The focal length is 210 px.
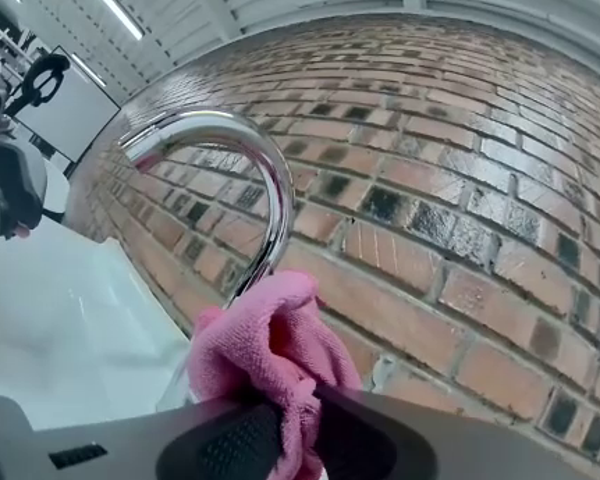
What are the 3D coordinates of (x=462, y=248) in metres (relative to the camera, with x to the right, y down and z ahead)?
(0.183, 0.003, 0.204)

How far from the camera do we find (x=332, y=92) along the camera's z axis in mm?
441

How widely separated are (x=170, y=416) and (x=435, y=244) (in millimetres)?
268

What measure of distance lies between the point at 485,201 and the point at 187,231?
46.6 cm

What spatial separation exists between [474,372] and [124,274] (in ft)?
1.881

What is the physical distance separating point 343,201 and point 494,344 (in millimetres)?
245

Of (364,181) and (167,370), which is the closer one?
(167,370)

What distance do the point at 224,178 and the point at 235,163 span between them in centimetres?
4.0

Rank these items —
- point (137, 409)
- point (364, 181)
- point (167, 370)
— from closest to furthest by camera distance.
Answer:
point (137, 409) < point (167, 370) < point (364, 181)

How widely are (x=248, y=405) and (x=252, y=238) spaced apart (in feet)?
0.817

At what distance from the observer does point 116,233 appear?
497mm

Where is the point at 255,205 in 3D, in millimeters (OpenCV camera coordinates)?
(-70, -56, 334)

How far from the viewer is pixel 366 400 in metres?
0.071

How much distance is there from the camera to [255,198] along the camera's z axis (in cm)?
34.3

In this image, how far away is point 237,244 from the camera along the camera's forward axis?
0.309 meters

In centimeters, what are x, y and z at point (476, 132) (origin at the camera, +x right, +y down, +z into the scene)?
(28.2, -18.8, 27.5)

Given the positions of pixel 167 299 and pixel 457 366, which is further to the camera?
pixel 167 299

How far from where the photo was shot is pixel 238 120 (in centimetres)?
12.7

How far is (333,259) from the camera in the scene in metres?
0.248

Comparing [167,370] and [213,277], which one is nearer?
[167,370]

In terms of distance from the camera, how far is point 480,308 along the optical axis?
16.8cm

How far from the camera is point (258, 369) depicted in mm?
82

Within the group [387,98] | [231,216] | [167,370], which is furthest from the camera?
[387,98]
